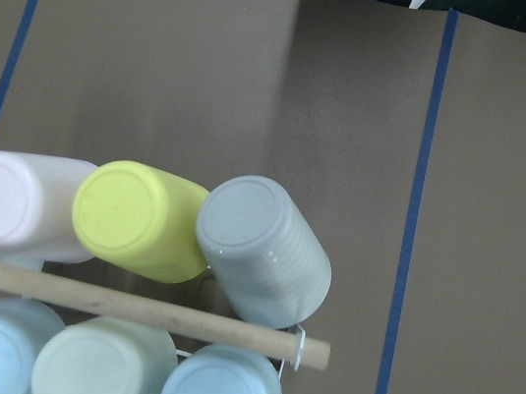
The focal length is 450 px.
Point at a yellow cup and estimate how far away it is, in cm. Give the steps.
Pixel: (134, 210)
Opposite edges: (127, 269), (161, 171)
Span in the image = sqrt((161 - 127)**2 + (269 - 171)**2) = 104 px
True span ~ 5.9 cm
Depth = focal length * true span / span in the image = 450 * 5.9 / 104 = 25.5 cm
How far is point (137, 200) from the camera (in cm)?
24.9
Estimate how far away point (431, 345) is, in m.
0.399
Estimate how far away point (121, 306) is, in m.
0.227
